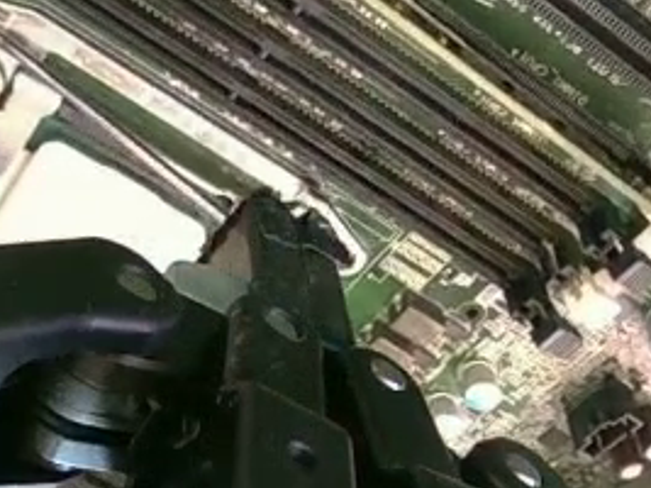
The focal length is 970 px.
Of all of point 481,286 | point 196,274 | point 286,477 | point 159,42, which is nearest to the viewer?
point 286,477

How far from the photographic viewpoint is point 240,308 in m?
0.12

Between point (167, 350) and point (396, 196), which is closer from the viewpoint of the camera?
point (167, 350)

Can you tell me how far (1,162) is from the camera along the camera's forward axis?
0.19 m

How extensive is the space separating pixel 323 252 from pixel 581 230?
0.07m

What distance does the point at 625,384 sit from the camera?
22.8 cm

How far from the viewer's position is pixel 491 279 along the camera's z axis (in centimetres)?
20.6

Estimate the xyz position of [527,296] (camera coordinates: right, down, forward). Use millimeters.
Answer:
(40, 11, 202)

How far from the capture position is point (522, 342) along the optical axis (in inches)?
8.72

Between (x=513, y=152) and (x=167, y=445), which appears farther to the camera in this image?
(x=513, y=152)

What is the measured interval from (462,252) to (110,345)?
0.11 m

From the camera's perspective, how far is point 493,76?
0.607ft

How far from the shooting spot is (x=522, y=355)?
0.732ft

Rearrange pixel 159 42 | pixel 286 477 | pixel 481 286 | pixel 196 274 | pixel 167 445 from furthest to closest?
pixel 481 286 → pixel 159 42 → pixel 196 274 → pixel 167 445 → pixel 286 477

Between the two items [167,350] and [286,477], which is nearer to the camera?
[286,477]

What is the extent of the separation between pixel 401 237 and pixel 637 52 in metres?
0.06

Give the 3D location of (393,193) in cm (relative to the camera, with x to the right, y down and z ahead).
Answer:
(1.3, -1.0, 19.6)

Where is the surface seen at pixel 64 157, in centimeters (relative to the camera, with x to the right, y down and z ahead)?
(-5.1, -1.7, 18.5)

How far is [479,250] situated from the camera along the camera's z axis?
0.20 meters

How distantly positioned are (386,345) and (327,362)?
0.09m

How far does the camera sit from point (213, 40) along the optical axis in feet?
0.59

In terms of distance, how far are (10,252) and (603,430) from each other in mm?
163

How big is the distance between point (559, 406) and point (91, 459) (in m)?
0.15
